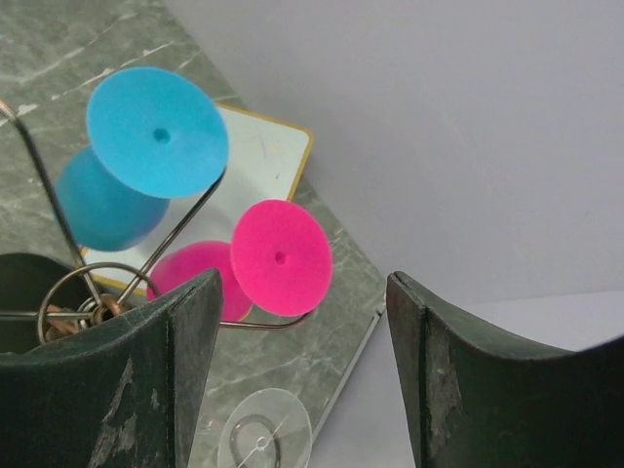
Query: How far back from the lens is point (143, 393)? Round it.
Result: 8 cm.
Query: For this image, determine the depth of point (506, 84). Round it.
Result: About 44 cm from the camera.
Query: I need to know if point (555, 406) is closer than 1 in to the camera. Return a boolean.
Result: false
